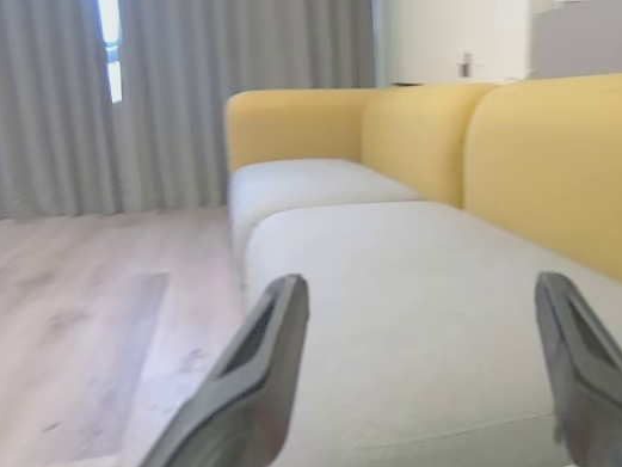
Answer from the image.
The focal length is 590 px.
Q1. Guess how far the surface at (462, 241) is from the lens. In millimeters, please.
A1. approximately 1097 millimeters

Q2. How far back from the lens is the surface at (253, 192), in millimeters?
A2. approximately 1964 millimeters

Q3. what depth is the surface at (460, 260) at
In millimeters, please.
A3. approximately 974 millimeters

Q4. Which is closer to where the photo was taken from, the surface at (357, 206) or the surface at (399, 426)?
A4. the surface at (399, 426)

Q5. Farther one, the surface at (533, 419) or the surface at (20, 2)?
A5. the surface at (20, 2)

